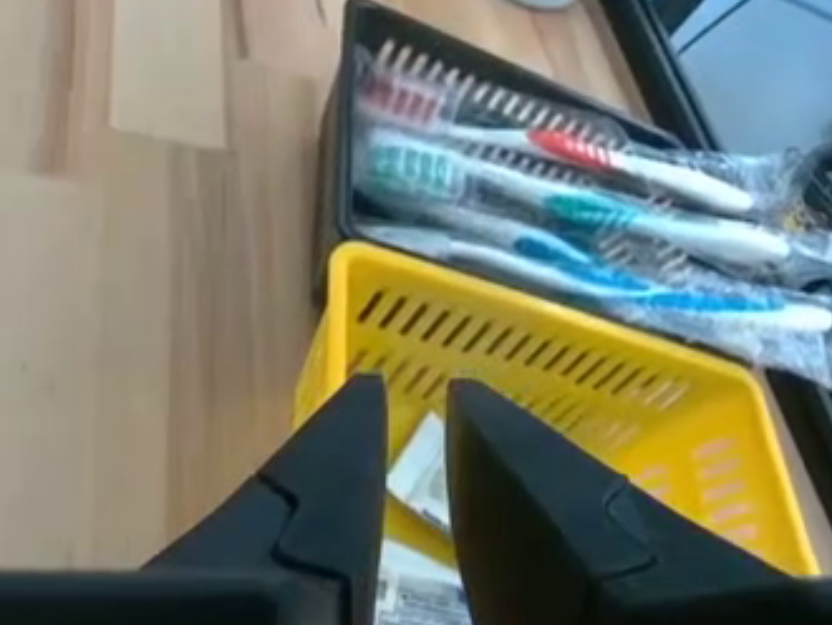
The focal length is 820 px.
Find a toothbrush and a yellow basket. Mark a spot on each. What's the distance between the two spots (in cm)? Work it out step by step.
Toothbrush: at (419, 170), depth ≈ 27.6 cm
Yellow basket: at (659, 404), depth ≈ 27.2 cm
Gap in the image plane ≈ 11.2 cm
Depth gap = 27.6 − 27.2 = 0.4 cm
Distance = √(gap in the image plane² + depth gap²) = √(11.2² + 0.4²) = 11.2 cm
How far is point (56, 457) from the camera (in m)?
0.206
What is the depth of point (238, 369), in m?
0.245
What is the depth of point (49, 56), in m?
0.278
